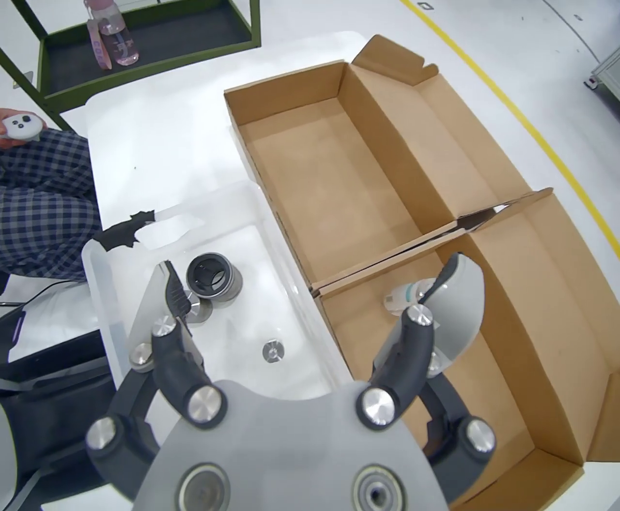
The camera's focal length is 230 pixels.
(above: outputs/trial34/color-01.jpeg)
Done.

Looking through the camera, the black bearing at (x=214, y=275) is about 28 cm away.
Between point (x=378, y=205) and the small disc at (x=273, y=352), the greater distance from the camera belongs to point (x=378, y=205).
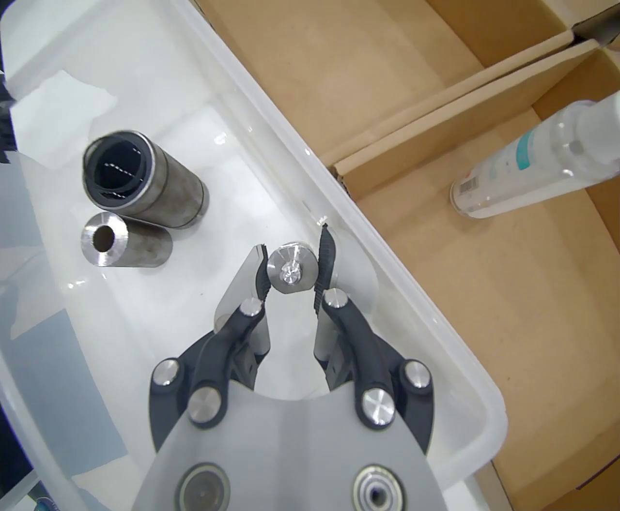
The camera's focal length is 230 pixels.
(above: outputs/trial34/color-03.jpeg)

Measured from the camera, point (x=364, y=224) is 11 cm away.
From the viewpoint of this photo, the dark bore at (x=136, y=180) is 14 cm away.
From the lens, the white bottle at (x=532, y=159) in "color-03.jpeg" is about 11 cm away.
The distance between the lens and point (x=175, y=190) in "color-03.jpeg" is 16 cm.
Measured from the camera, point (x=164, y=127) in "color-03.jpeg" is 21 cm away.
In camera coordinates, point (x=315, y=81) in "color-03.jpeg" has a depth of 21 cm.
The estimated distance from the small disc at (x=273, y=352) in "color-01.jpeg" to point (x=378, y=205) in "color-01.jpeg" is 27 cm.
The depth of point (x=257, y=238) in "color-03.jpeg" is 20 cm.
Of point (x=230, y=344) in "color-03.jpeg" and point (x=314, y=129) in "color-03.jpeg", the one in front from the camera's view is point (x=230, y=344) in "color-03.jpeg".
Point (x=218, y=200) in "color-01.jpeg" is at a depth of 27 cm.
